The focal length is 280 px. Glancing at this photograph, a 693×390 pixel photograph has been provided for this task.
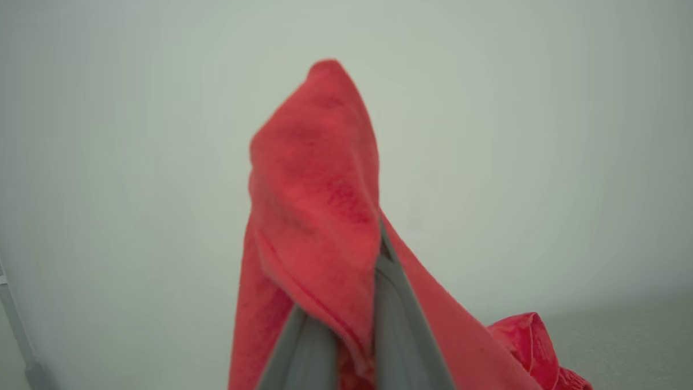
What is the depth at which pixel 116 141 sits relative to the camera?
0.469m

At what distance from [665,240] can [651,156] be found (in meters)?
0.183

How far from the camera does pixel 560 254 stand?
54.4 centimetres

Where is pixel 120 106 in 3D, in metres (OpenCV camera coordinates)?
(-0.373, -0.147, 0.459)

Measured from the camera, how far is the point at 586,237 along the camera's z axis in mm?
537

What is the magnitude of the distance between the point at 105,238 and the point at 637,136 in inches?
38.76

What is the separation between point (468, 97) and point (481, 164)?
4.72 inches

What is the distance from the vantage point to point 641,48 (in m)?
0.458

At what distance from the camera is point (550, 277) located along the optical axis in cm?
55.2

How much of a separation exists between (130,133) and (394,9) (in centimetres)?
48.0

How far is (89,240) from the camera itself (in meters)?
0.502

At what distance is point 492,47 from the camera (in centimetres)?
46.0

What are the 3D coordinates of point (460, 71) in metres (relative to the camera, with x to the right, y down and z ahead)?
(0.191, -0.207, 0.470)

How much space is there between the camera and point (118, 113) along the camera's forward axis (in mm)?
461

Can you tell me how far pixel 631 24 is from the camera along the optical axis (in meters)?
0.449

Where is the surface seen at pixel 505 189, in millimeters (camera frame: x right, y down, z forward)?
(291, -10, 512)

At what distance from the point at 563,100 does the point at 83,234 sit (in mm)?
882

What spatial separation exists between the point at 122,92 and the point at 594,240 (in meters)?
0.893
